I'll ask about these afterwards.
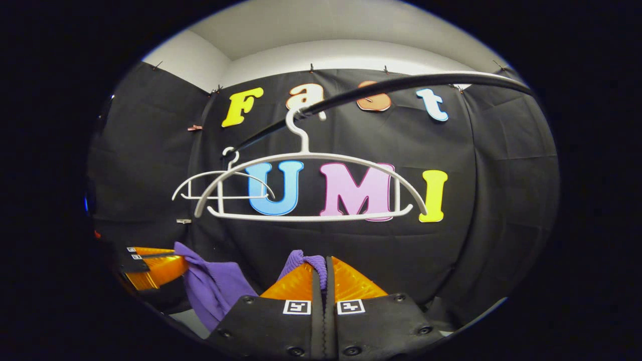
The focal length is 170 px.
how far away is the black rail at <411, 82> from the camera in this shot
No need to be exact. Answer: 11 centimetres
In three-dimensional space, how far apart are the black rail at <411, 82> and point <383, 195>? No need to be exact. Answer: 62 centimetres
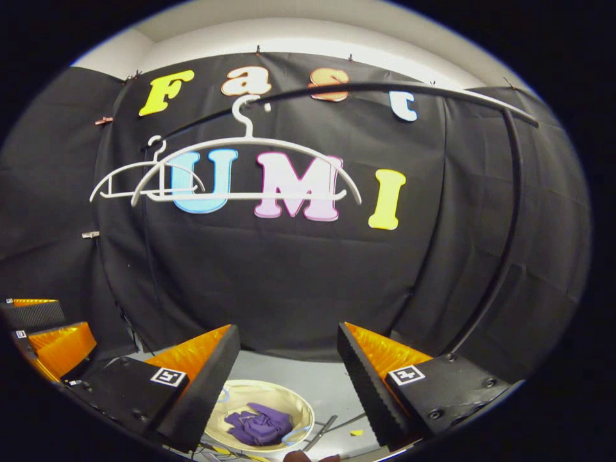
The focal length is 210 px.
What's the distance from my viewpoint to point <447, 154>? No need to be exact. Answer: 85 centimetres
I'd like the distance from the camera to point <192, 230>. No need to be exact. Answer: 77 centimetres
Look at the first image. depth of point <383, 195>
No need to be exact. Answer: 67 centimetres
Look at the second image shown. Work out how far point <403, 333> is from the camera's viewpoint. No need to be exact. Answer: 97 centimetres
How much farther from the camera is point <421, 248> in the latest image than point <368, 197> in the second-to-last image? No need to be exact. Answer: 30 centimetres
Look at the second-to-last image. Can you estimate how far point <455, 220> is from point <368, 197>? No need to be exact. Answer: 55 centimetres
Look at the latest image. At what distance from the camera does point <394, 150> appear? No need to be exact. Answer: 81 centimetres
